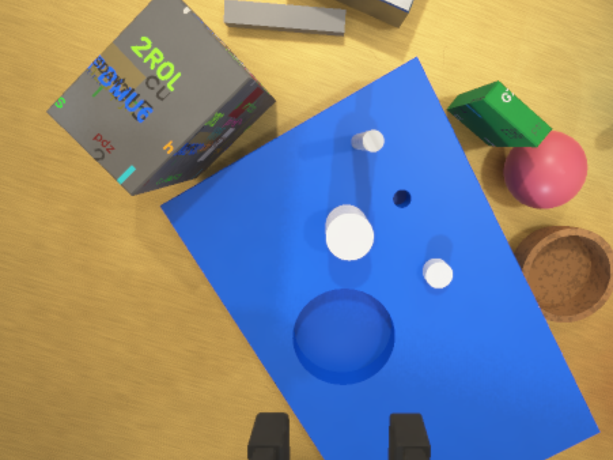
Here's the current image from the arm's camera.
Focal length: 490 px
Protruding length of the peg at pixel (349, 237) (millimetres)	28
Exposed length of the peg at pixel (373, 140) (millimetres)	65
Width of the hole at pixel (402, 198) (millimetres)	8
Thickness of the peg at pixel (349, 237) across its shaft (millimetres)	19
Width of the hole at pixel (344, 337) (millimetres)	50
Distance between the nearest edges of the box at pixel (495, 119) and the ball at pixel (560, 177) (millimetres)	6
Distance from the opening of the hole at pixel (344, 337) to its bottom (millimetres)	14
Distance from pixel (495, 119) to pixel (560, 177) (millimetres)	51
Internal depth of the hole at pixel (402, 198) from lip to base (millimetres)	14
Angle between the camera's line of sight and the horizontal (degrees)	80
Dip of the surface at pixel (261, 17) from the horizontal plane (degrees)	0
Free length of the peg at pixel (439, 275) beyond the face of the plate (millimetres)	8
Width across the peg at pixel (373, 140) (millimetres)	7
